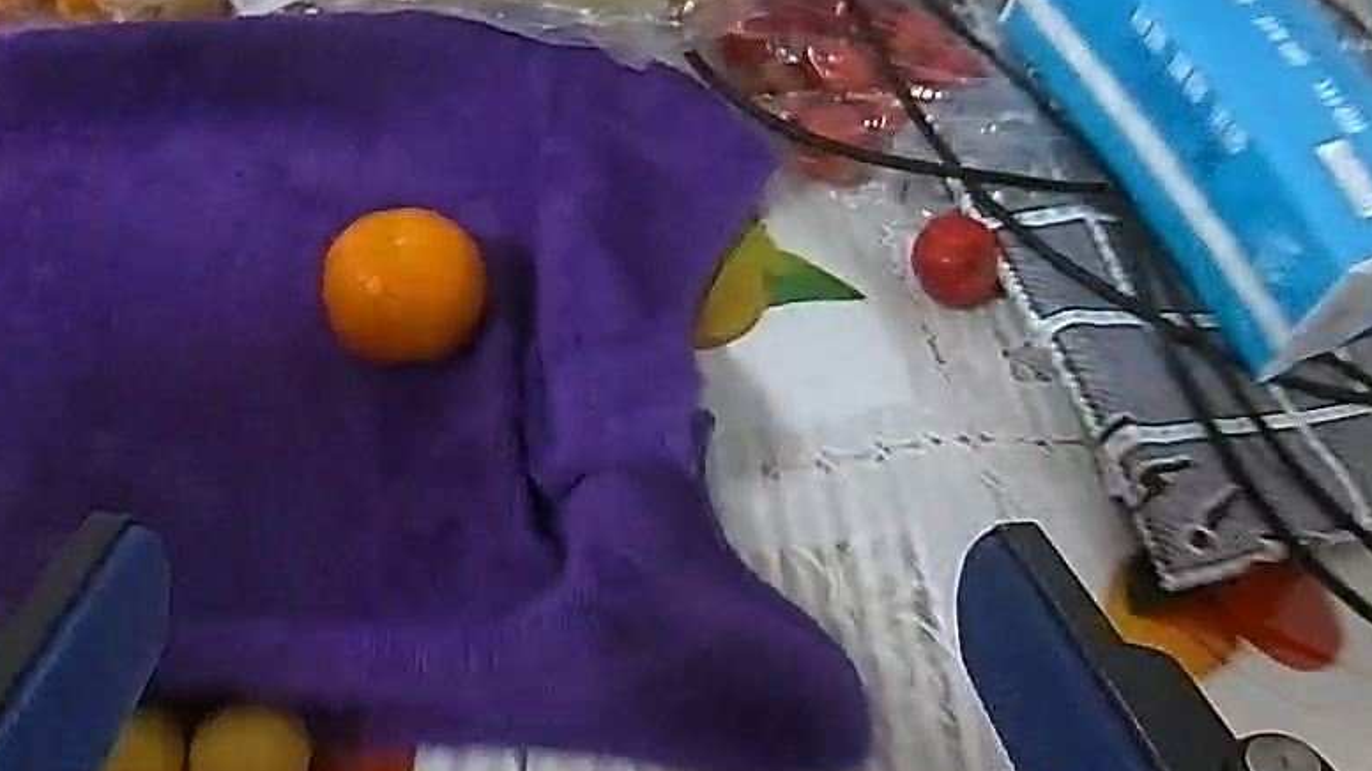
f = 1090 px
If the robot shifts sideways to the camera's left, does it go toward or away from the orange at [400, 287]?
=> Toward.
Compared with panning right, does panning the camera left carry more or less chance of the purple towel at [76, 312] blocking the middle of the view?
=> More.
